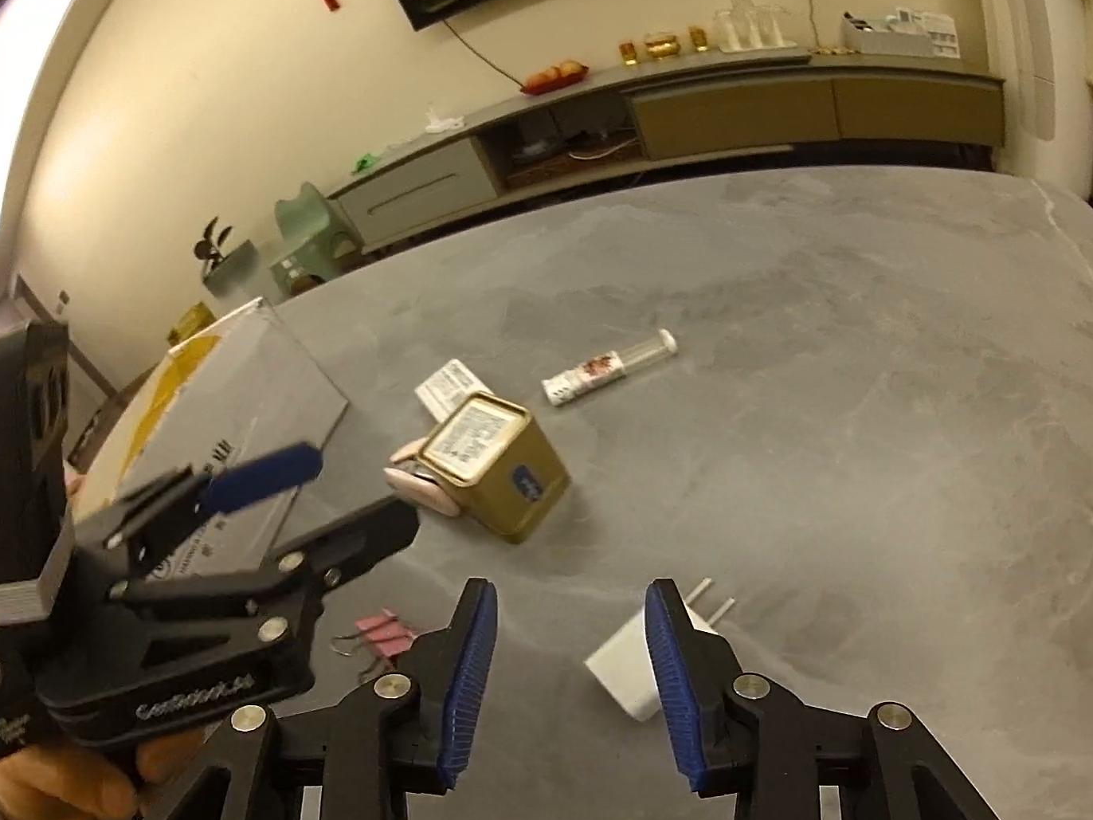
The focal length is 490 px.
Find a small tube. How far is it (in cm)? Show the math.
Position in the image: (609, 366)
Endpoints: (546, 395), (673, 338)
Size in the image = √((673 − 546)² + (395 − 338)²) = 139 px
Physical size ≈ 8.2 cm
Depth = focal length × physical size ÷ size in the image = 490 × 8.2 ÷ 139 = 28.9 cm
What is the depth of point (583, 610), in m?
0.206
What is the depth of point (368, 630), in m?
0.220
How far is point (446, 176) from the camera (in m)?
1.376
